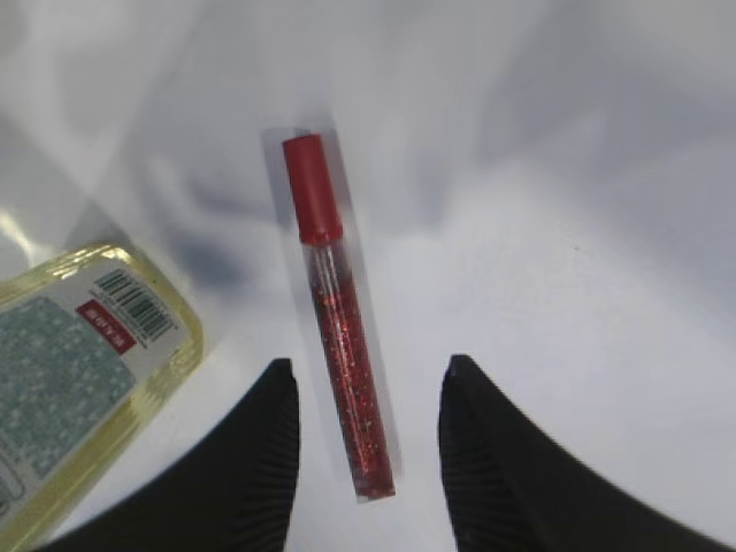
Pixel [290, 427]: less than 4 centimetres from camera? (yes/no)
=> no
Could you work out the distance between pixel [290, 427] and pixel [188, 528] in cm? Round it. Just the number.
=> 4
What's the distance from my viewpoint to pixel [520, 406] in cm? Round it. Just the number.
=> 19
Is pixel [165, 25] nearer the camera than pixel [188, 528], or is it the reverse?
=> pixel [188, 528]
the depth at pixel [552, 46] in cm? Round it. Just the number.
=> 16
